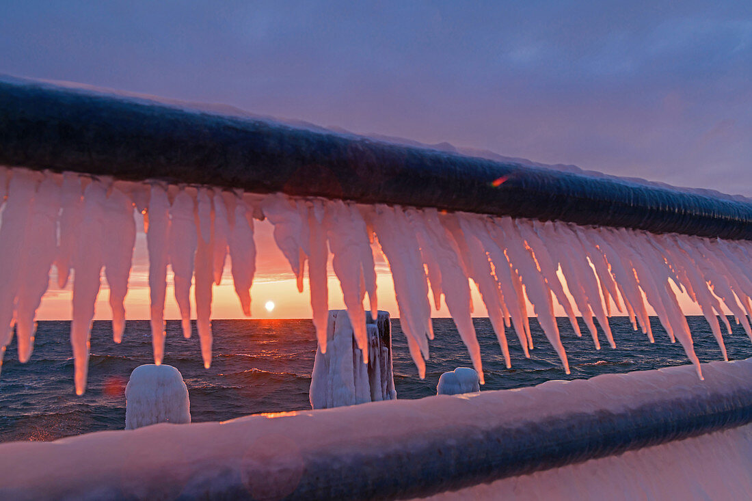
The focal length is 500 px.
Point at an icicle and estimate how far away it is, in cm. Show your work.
Pixel: (87, 279)
Endpoints: (76, 394), (96, 181)
Apparent size = √((96 - 76)² + (394 - 181)²) = 214 px
True size ≈ 20.0 cm
Depth = focal length · true size / apparent size = 500 · 20.0 / 214 = 46.7 cm
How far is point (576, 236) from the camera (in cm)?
66.4
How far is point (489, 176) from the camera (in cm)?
57.8
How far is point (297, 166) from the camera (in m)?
0.502
